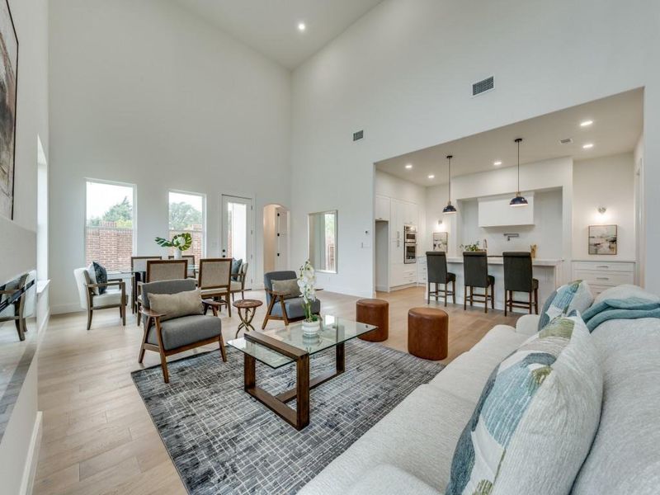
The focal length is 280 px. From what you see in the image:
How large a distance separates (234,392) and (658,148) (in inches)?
211

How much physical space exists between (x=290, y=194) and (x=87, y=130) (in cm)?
464

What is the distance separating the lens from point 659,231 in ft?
11.0

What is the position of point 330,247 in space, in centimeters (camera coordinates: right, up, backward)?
(1, -1, -746)

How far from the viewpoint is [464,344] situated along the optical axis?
136 inches

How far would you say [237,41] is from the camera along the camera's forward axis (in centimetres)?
727

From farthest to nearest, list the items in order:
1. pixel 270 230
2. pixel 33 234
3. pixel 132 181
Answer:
pixel 270 230, pixel 132 181, pixel 33 234

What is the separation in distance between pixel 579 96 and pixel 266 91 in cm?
694

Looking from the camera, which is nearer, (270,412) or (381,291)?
(270,412)

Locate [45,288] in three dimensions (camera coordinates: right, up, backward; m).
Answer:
(-3.93, -0.57, -3.92)

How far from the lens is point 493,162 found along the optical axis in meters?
6.31

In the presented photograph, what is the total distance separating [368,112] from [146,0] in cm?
513

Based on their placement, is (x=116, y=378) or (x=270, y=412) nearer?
(x=270, y=412)

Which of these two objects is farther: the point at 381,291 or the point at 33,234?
the point at 381,291

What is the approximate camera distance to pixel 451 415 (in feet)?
4.09

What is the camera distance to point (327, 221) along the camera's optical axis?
7539 mm

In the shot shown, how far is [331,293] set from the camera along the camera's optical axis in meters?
7.14

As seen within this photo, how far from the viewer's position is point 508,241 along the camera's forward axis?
23.6ft

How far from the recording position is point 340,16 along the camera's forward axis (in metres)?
6.55

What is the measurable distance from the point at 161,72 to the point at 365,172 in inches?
192

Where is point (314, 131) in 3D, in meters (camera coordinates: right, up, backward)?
(-0.42, 3.17, -7.75)

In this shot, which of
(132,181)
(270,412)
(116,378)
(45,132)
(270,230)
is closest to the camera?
(270,412)

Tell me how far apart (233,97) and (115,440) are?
7461mm
